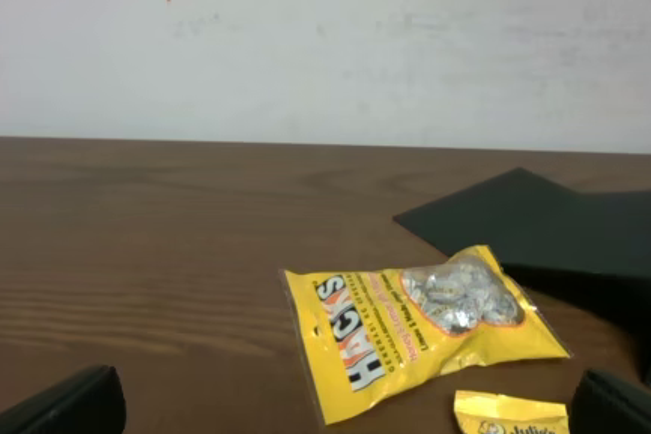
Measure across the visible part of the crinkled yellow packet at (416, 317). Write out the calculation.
True size ~ 15.4 cm
Edges: (305, 349), (519, 288)
Size in the image = sqrt((519 - 305)**2 + (349 - 288)**2) = 223 px
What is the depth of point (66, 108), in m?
0.620
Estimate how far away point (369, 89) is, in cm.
60.2
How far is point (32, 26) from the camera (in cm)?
56.7
